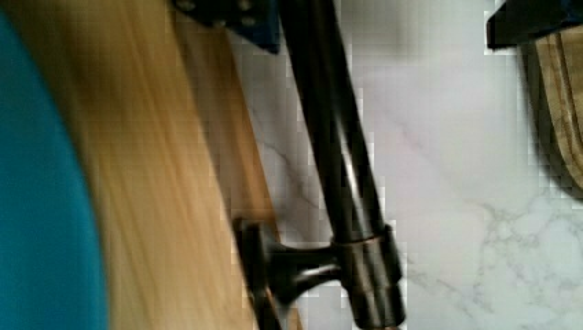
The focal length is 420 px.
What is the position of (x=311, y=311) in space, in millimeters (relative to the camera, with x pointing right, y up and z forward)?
(8, -92, 259)

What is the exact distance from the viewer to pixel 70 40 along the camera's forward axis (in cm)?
11.6

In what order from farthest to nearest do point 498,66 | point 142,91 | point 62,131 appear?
point 498,66
point 142,91
point 62,131

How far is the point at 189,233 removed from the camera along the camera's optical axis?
121mm

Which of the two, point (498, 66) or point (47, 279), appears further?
point (498, 66)

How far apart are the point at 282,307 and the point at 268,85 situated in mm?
133

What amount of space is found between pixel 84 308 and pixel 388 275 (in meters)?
0.106

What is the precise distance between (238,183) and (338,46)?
0.074 meters

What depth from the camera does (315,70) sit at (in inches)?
6.26

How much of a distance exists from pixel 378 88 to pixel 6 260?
0.198 meters

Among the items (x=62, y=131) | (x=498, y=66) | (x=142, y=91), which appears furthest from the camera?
(x=498, y=66)

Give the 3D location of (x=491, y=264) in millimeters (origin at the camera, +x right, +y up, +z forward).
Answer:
(117, -63, 257)

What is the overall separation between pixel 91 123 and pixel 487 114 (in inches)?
8.41

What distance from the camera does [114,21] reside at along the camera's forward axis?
0.116m

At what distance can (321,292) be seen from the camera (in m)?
0.257

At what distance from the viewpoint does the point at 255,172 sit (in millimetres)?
232

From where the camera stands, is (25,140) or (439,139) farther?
(439,139)

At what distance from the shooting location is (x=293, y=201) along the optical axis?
10.02 inches

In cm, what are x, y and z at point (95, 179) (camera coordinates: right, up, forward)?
(-5.7, -0.5, 11.9)

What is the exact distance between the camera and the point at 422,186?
254 millimetres

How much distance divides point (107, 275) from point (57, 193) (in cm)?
3.3

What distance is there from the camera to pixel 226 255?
0.400ft

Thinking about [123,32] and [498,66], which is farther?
[498,66]
